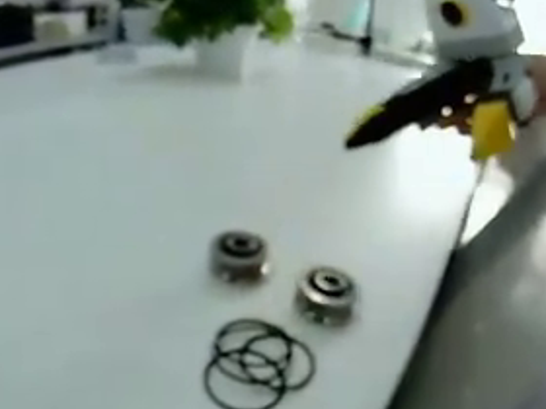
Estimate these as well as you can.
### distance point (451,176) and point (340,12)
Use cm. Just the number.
474.2

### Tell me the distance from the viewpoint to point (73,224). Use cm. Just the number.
31.2

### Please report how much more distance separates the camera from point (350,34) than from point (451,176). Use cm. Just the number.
152.5

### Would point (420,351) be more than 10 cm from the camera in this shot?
Yes

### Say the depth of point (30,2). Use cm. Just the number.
215.1

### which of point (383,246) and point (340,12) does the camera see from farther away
point (340,12)

